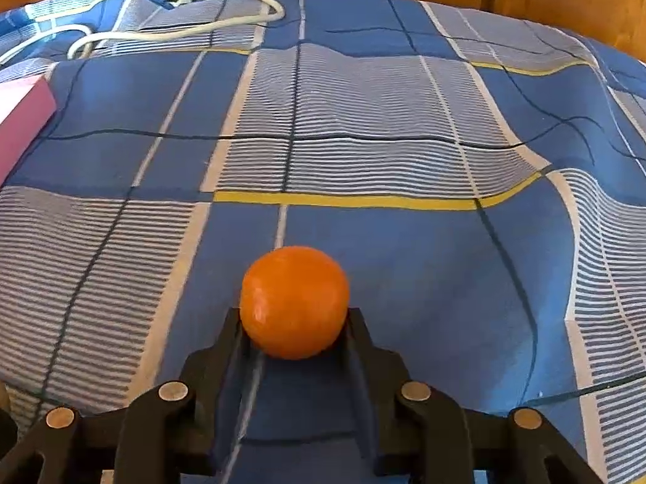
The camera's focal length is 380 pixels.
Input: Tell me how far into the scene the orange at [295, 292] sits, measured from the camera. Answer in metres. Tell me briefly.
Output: The orange at [295, 292] is at a depth of 0.102 m.
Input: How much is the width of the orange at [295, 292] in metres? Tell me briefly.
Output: The true width of the orange at [295, 292] is 0.031 m.
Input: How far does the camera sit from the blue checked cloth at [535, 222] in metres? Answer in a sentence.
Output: In this image, the depth of the blue checked cloth at [535, 222] is roughly 0.136 m.
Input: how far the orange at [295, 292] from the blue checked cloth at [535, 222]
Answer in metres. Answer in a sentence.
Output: The 3D distance between the orange at [295, 292] and the blue checked cloth at [535, 222] comes to 0.108 m.
